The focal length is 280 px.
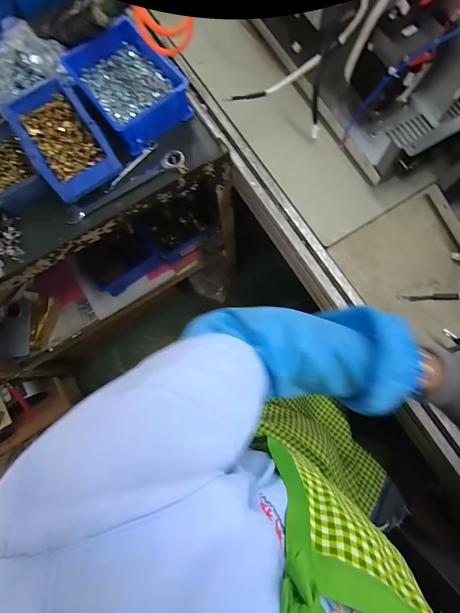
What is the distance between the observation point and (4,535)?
96mm

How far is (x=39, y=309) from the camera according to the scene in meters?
0.88

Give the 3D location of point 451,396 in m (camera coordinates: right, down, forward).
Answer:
(0.213, 0.087, 0.273)

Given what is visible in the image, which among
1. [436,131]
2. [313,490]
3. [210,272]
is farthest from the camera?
[210,272]

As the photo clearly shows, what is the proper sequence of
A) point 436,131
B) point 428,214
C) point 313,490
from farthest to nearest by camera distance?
point 428,214, point 436,131, point 313,490

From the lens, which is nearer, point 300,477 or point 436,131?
point 300,477

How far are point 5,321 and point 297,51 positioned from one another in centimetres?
99.0

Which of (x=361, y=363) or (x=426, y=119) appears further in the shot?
(x=426, y=119)

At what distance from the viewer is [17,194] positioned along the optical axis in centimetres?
47.4

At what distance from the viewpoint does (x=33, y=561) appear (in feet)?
0.31

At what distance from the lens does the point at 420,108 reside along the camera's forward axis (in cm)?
51.4

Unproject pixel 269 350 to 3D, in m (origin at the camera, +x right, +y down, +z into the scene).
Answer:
(0.040, 0.045, 0.285)

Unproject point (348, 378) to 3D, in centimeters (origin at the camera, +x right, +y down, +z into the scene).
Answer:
(12.0, 7.3, 28.9)

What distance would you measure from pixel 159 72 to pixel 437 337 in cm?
64.5

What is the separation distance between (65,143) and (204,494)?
57.2cm

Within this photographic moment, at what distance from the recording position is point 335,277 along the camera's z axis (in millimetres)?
467

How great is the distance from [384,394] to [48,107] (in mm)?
659

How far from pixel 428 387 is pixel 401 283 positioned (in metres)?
0.23

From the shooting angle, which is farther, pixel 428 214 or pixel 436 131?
pixel 428 214

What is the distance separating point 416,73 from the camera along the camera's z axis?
421 millimetres

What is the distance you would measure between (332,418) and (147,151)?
0.64m

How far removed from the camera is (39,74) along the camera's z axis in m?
0.53

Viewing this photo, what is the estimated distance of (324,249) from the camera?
475 millimetres
